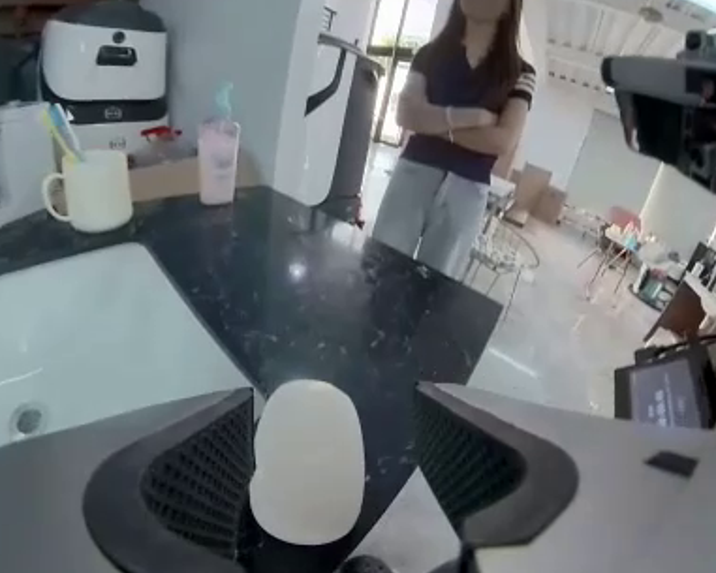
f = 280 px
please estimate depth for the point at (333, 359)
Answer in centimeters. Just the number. 23.0
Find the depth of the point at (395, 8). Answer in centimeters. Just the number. 477.7
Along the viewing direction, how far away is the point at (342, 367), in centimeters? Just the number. 22.5
